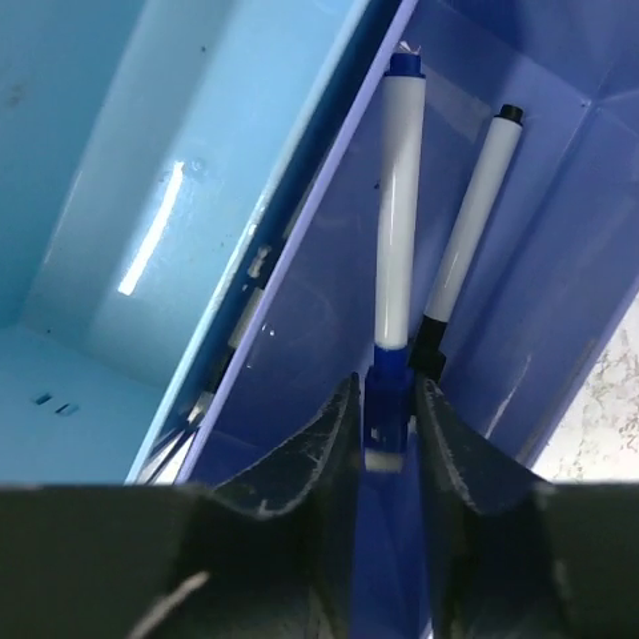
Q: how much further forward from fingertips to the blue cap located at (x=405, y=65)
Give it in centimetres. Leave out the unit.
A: 3.9
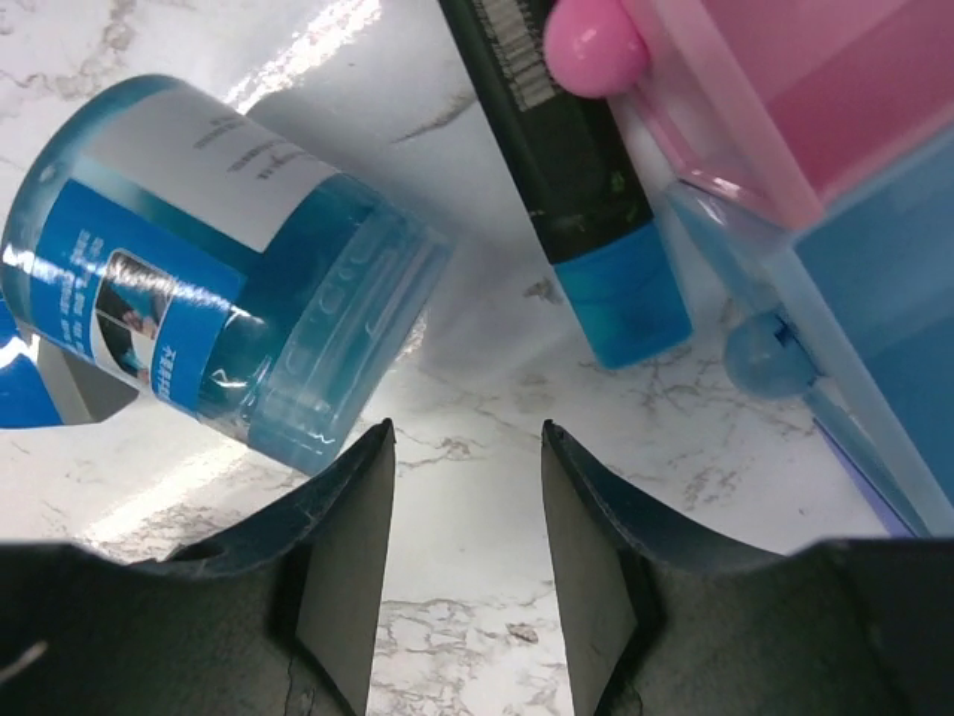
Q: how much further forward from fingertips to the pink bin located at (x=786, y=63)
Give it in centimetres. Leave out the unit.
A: 5.4
